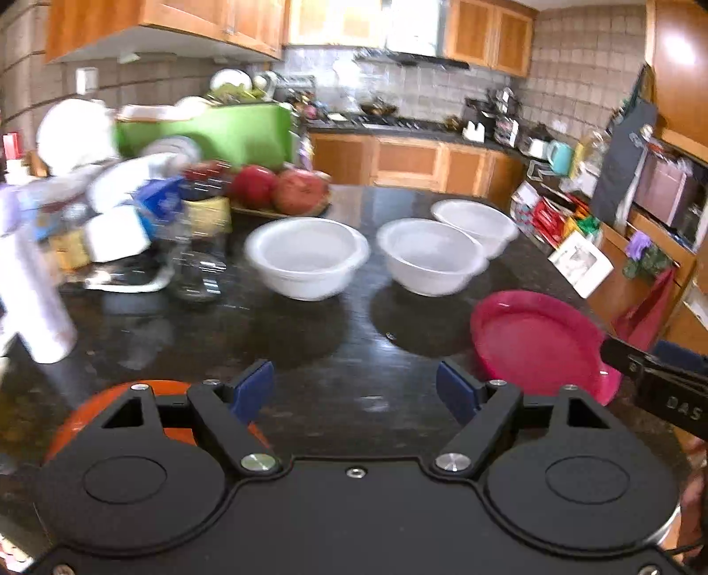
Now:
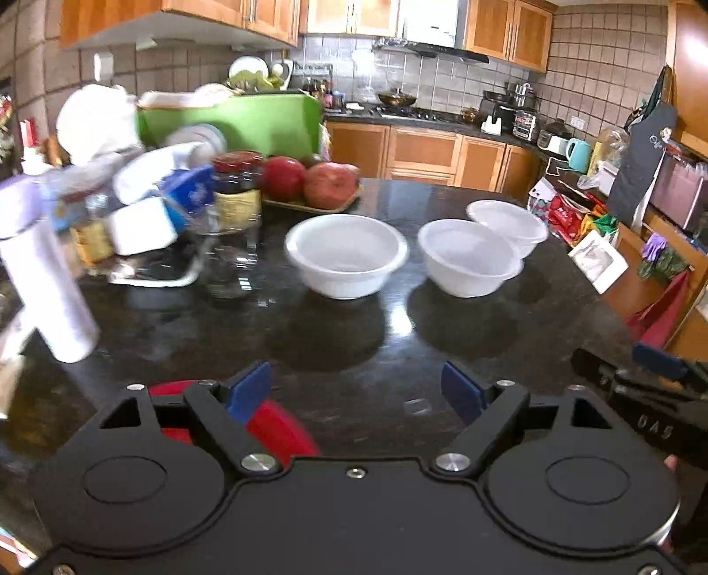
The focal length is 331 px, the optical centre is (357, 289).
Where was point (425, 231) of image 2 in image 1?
[387, 231]
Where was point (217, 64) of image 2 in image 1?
[199, 77]
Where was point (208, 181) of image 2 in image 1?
[179, 189]
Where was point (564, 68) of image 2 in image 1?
[546, 73]
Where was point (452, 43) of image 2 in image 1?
[433, 52]
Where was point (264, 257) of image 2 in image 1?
[232, 262]
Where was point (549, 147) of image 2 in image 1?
[531, 151]
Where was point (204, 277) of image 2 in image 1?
[174, 283]
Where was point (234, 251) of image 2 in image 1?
[203, 256]
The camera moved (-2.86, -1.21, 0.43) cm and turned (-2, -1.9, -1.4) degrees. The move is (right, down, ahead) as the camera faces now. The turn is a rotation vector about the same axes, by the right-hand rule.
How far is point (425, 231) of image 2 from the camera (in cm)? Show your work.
Same point in image 1: (387, 231)
Lens distortion: small
Without the rotation = (387, 231) rotated by (2, 1.9, 1.4) degrees = (400, 220)
Parallax in x = 400 − 425 = -25 px
Pixels from centre = 400 − 357 = 43 px
Depth = (focal length × move right − pixels from centre × move ahead) / parallax = (331 × (-2.86) − 43 × 0.43) / (-25) = (-946.66 − 18.49) / (-25) = -965.15 / (-25) = 38.6 cm
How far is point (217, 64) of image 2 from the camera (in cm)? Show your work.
Same point in image 1: (199, 77)
Lens distortion: too large to triangulate
Estimated depth ≈ 143.7 cm
